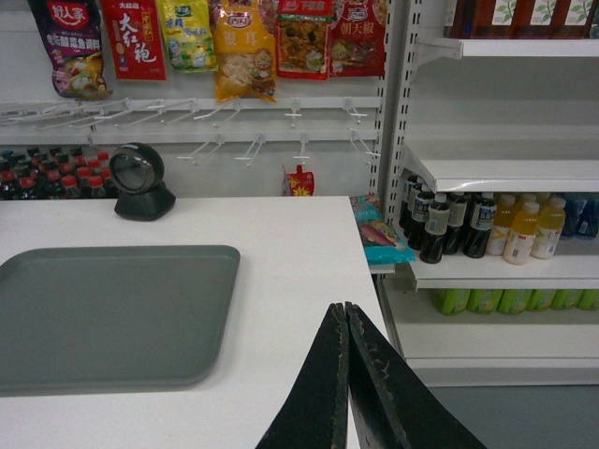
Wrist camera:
Is the surface at 552,305 nearer the camera than the surface at 203,50, or is it the reverse? The surface at 203,50
Is the surface at 50,100 nearer the camera than the surface at 196,426, or is it the reverse? The surface at 196,426
Is the surface at 413,123 less than 50 cm away from where the picture was taken? Nope
